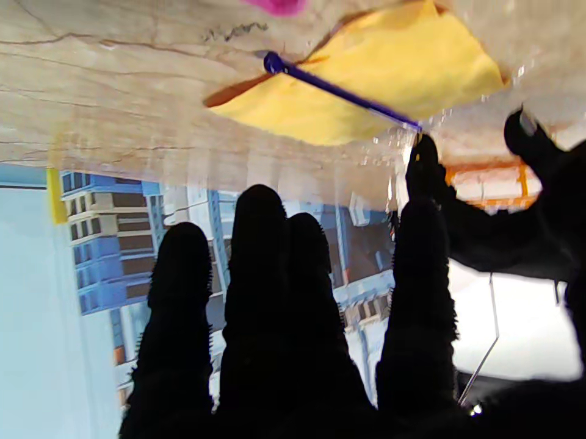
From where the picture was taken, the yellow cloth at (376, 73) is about 0.199 m away.
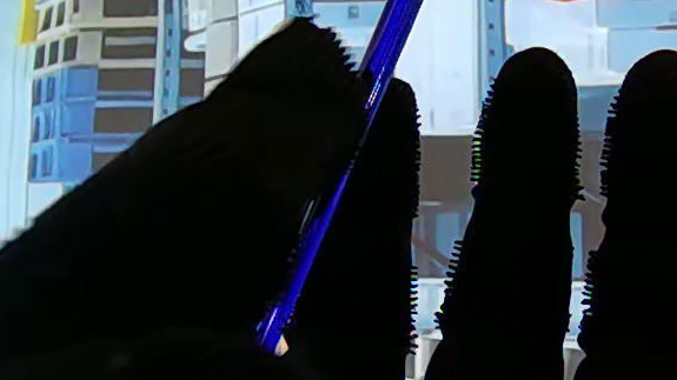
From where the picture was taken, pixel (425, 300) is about 0.466 m away.
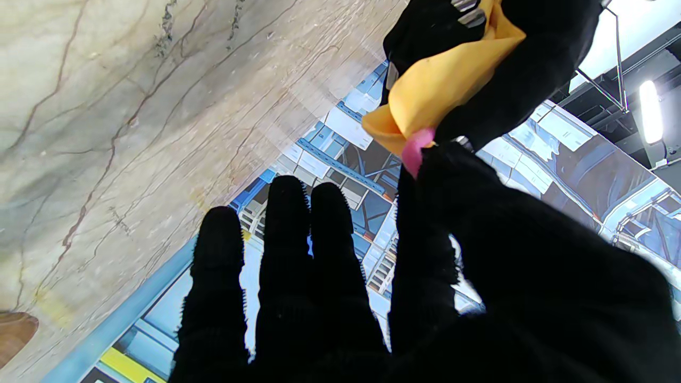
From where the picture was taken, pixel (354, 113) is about 0.672 m away.
